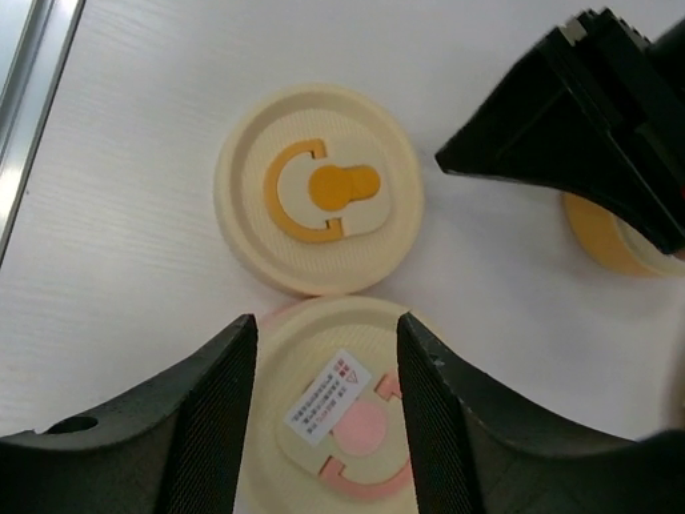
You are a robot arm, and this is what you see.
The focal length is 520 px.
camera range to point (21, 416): 23.7 centimeters
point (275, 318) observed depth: 26.2 centimeters
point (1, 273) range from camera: 23.9 centimeters
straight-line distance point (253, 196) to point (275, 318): 6.4 centimeters
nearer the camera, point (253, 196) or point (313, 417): point (313, 417)
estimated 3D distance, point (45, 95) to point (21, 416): 15.3 centimeters
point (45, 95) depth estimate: 25.1 centimeters
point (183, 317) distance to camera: 26.5 centimeters
